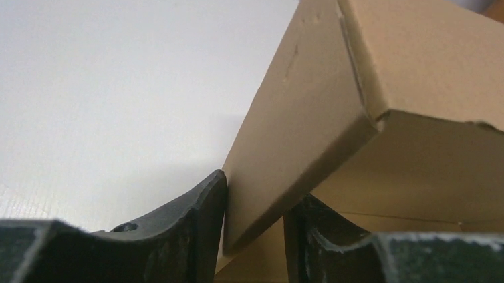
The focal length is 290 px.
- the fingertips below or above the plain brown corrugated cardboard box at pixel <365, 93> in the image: below
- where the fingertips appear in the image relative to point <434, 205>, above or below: above
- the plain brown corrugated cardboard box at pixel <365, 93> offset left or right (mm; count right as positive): 27
